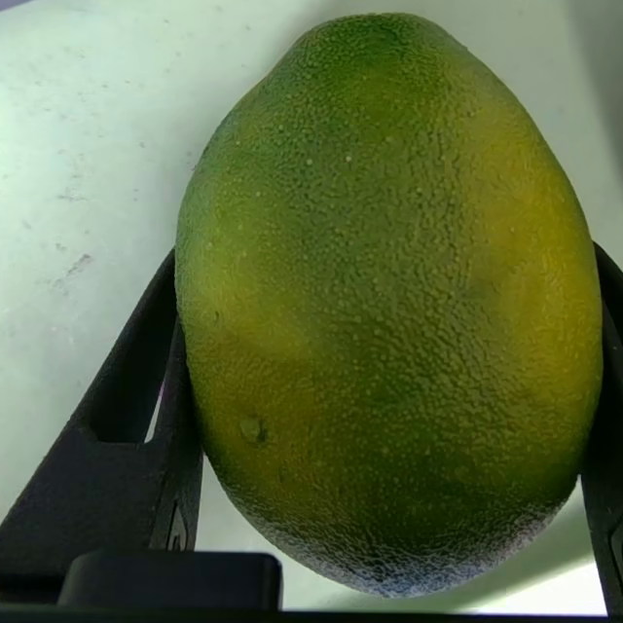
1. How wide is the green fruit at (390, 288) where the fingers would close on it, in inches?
2.4 inches.
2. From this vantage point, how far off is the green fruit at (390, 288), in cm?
8.2 centimetres.
